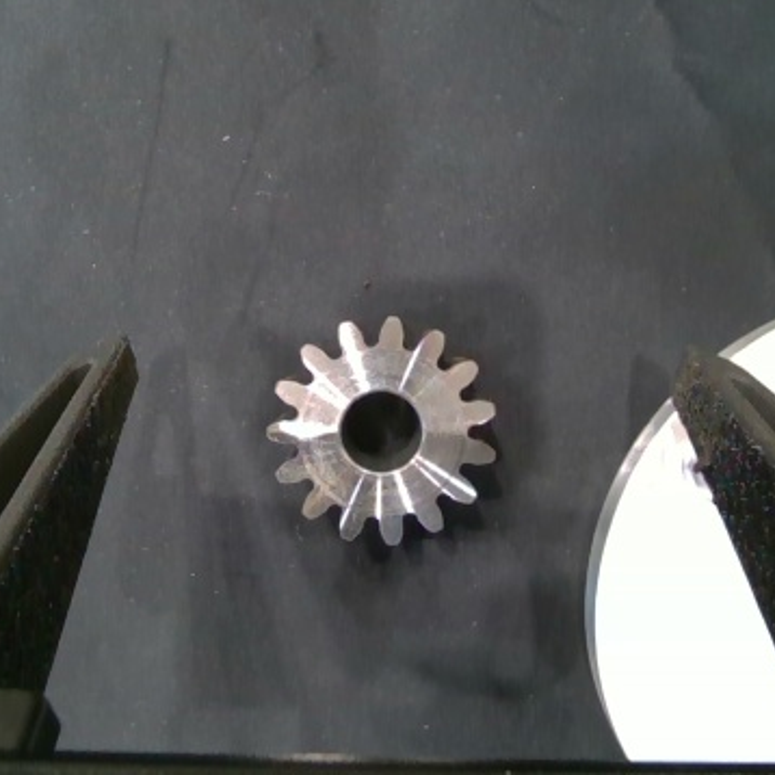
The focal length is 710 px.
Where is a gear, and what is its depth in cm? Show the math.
Location: (382, 425)
Edge pixels: (382, 327), (382, 535)
Span in the image = 535 − 327 = 208 px
True span ≈ 3.9 cm
Depth = focal length × true span / span in the image = 710 × 3.9 / 208 = 13.3 cm
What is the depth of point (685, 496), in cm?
14.9
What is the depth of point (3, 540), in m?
0.08
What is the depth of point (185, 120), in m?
0.15
